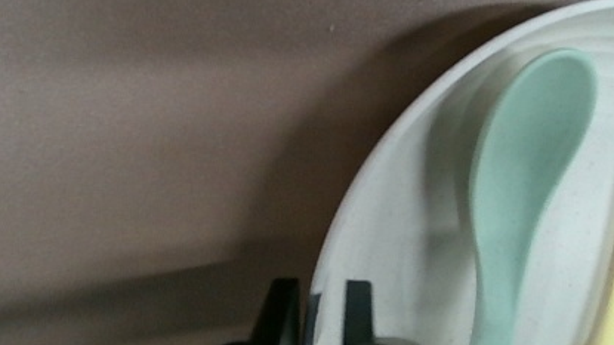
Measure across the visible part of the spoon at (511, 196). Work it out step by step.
Physical span ≈ 8.2 cm
Edges: (475, 306), (561, 51)
Span in the image = √((561 − 475)² + (306 − 51)²) = 269 px
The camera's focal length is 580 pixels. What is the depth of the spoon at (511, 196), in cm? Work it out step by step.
Depth = focal length × physical span ÷ span in the image = 580 × 8.2 ÷ 269 = 17.7 cm
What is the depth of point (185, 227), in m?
0.162
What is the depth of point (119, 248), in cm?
15.7
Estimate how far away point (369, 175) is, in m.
0.146
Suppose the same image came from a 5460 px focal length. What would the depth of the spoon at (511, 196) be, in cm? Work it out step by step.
Depth = focal length × physical span ÷ span in the image = 5460 × 8.2 ÷ 269 = 166.4 cm
